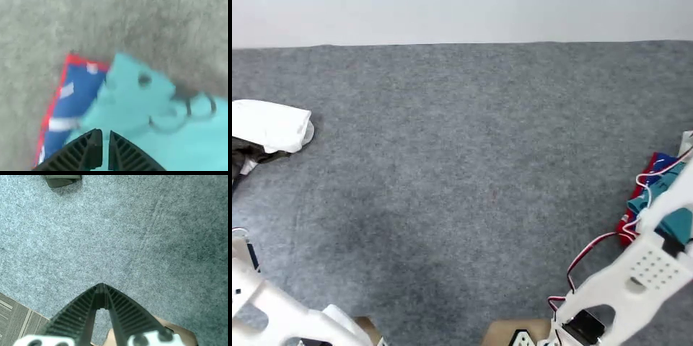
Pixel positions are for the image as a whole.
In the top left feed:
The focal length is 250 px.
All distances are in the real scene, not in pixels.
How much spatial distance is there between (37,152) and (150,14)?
0.152 m

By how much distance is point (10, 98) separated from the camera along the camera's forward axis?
0.655 ft

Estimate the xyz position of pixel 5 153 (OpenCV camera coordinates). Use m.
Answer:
(-0.086, 0.054, 0.197)

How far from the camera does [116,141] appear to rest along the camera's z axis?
12.1cm

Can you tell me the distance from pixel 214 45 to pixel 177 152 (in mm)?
108

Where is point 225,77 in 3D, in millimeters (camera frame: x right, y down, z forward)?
(104, -7, 230)

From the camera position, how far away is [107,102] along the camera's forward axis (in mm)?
181

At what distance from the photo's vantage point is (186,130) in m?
0.191

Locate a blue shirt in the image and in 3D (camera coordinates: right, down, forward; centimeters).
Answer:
(68, 101), at (-3.2, 1.2, 17.5)

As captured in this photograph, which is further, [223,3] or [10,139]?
[223,3]

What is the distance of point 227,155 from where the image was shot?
0.190 meters

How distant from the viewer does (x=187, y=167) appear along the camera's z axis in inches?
7.44

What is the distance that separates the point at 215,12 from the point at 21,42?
0.175m

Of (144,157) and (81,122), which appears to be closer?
(144,157)

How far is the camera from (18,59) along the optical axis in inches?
7.98

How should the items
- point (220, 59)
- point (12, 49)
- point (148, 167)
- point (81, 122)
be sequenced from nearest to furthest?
1. point (148, 167)
2. point (81, 122)
3. point (12, 49)
4. point (220, 59)

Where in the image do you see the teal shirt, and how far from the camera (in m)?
(202, 140), 0.191 m

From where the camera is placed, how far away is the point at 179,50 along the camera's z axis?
8.83 inches

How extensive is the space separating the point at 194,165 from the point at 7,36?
18.0 centimetres
